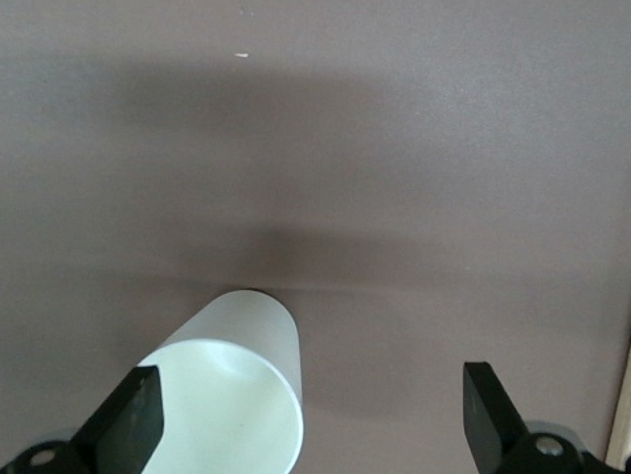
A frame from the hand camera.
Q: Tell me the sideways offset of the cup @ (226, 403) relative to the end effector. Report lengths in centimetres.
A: Left by 5.0 cm
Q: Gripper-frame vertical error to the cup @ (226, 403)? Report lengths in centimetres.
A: Down by 6.4 cm
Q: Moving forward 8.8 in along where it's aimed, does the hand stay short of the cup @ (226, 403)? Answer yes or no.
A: No
